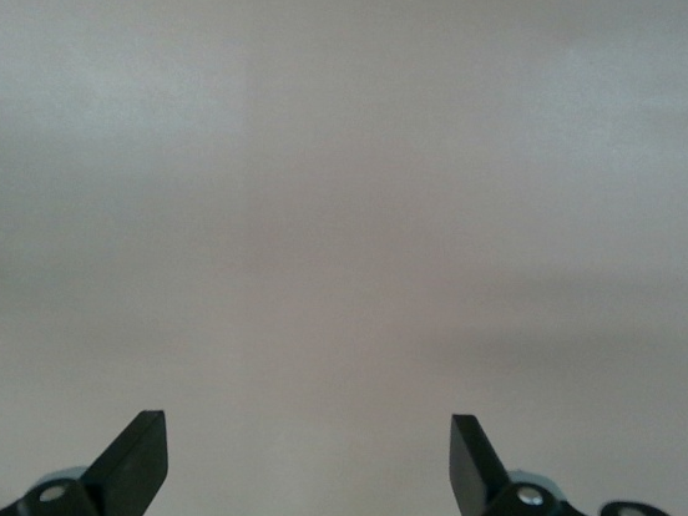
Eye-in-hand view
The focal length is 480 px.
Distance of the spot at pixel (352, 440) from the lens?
approximately 24.4 in
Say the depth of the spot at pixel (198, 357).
approximately 23.6 in
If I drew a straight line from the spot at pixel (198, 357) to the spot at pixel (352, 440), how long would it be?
approximately 8.7 in
